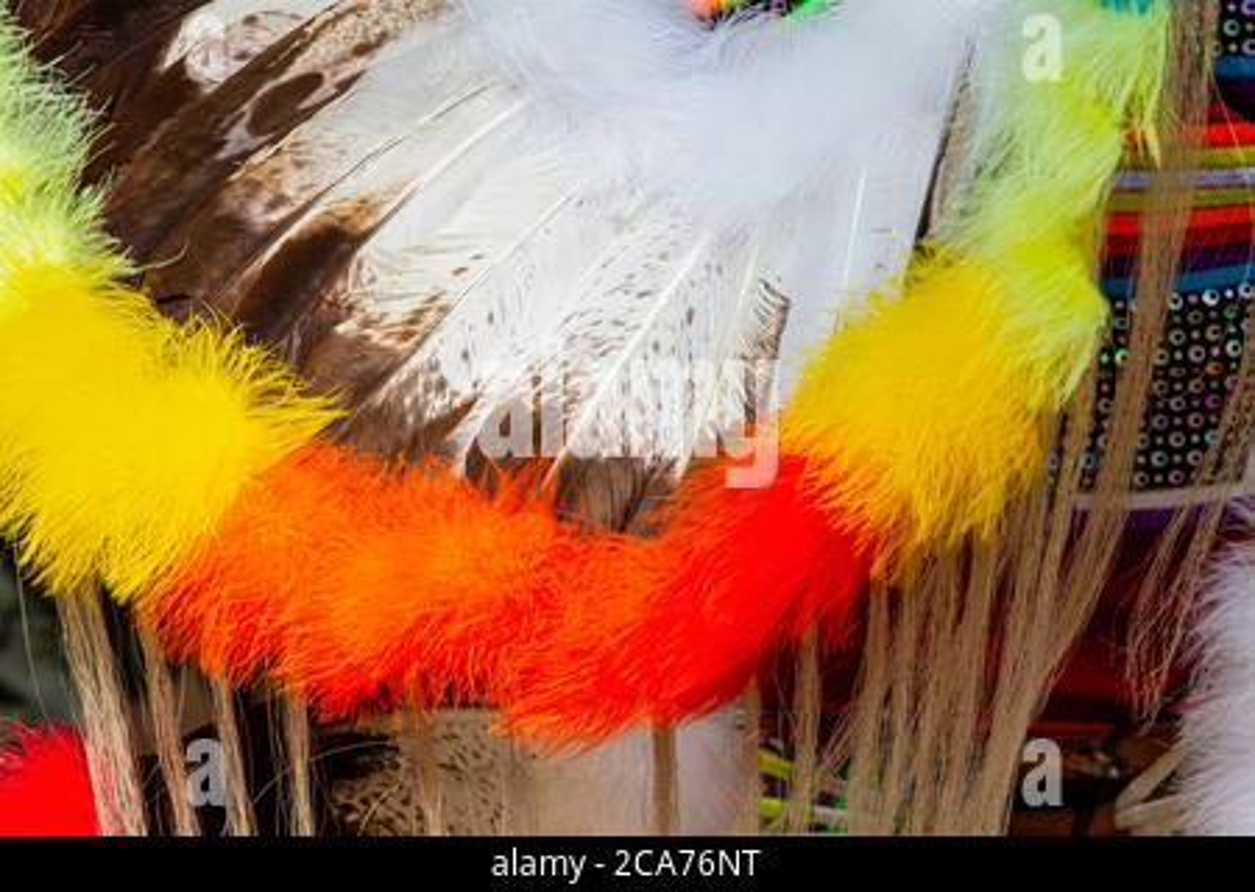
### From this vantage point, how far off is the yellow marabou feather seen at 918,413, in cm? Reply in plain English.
The yellow marabou feather seen at 918,413 appears at a camera distance of 89.5 cm.

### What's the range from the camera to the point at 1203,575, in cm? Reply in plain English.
Relative to the camera, the point at 1203,575 sits at a depth of 100.0 cm.

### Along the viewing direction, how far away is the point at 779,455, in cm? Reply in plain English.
The photo places the point at 779,455 at a depth of 90.7 cm.

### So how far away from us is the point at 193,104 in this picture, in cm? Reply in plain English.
The z-distance from the camera to the point at 193,104 is 96.4 cm.

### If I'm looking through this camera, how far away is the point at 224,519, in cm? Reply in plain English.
From where the picture was taken, the point at 224,519 is about 92.3 cm away.

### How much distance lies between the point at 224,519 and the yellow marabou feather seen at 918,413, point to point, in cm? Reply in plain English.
distance from the point at 224,519 to the yellow marabou feather seen at 918,413 is roughly 29.3 cm

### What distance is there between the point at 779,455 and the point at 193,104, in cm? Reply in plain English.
The distance separating the point at 779,455 and the point at 193,104 is roughly 30.2 cm.

